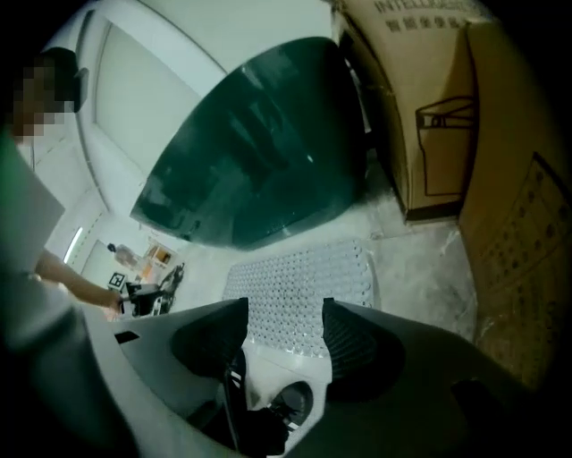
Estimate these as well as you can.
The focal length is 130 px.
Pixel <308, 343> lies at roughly 301 millimetres from the camera.
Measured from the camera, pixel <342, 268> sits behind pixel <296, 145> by 87 millimetres.
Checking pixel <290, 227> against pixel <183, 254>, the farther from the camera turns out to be pixel <183, 254>.
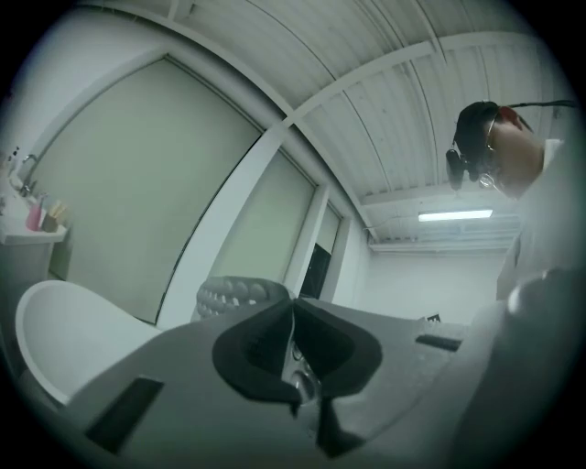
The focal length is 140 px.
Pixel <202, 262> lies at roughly 868 millimetres from the camera.
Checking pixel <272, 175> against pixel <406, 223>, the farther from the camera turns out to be pixel <406, 223>.
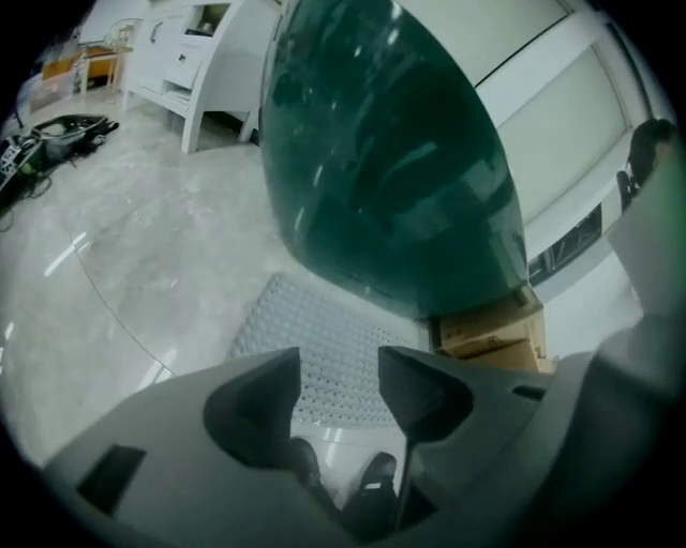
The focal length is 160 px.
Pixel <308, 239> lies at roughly 407 millimetres from the camera.
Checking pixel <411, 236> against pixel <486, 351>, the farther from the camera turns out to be pixel <486, 351>.
